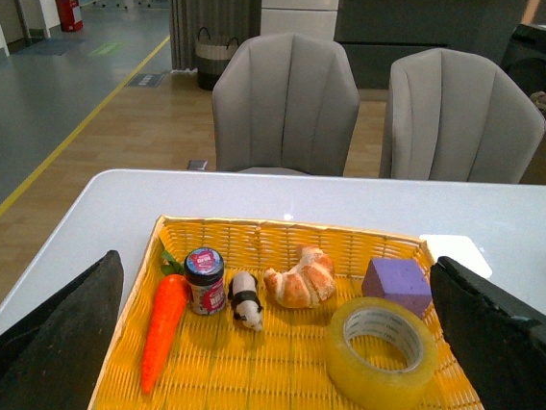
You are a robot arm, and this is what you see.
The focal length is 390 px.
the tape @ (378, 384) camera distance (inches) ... 14.5
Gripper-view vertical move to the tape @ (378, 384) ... down
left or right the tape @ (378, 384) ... right
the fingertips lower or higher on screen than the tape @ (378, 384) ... higher
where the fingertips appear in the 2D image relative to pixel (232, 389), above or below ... above
